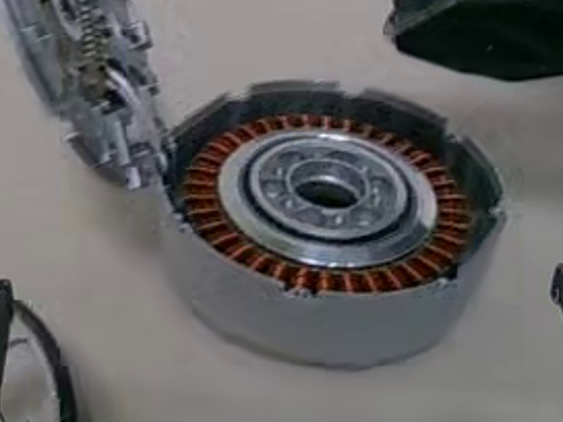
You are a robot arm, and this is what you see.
Q: What distance is the point at 241,228 from the camera at? Give it in m. Tell me briefly.
A: Roughly 0.195 m from the viewpoint.
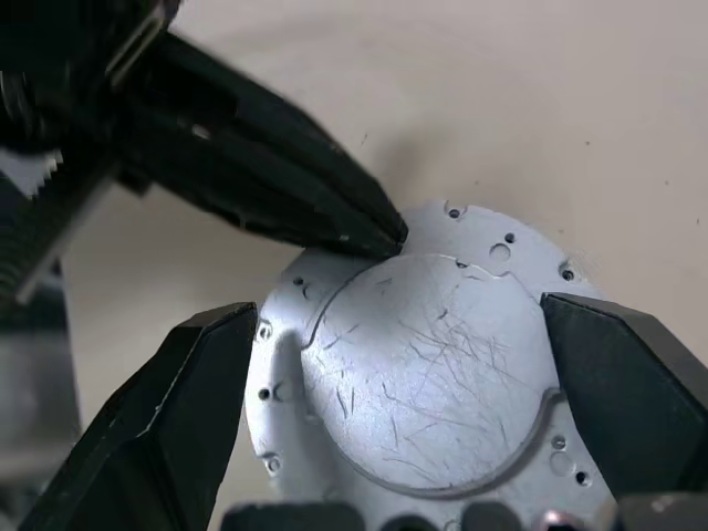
Q: What distance is the point at 367,74 from the camera at? Give it in m. Tell me briefly.
A: Roughly 0.161 m from the viewpoint.
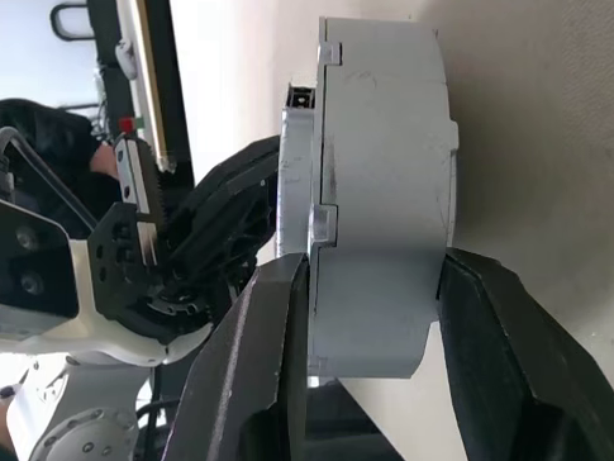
Q: What distance is the point at 143,345 from the camera at? Give it in m. Tell me briefly.
A: Roughly 0.200 m from the viewpoint.
